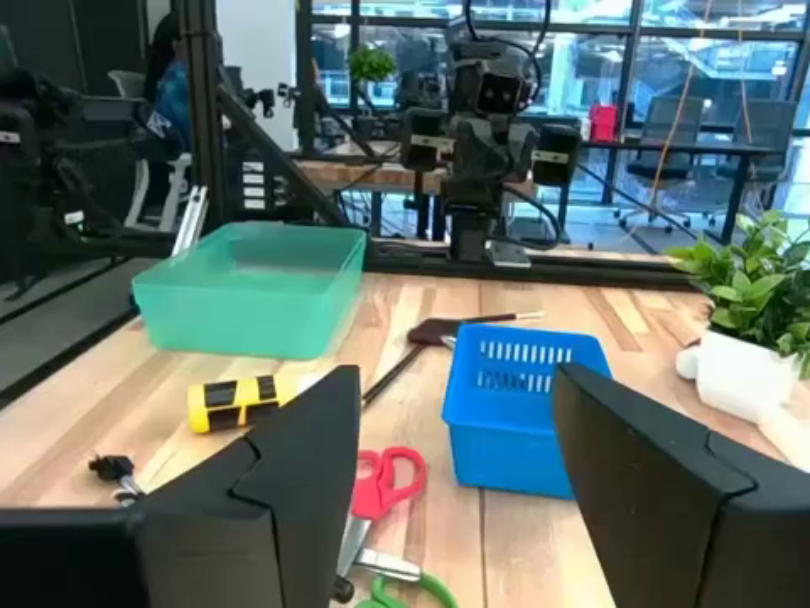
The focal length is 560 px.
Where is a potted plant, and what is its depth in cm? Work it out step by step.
Location: (792, 301)
Endpoints: (775, 211), (807, 377)
Size in the image = √((807 - 775)² + (377 - 211)²) = 169 px
Actual size ≈ 13.1 cm
Distance from the camera = focal length × actual size / size in the image = 560 × 13.1 / 169 = 43.4 cm
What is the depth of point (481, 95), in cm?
58.3
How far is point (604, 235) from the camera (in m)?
4.020
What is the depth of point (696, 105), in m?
3.904
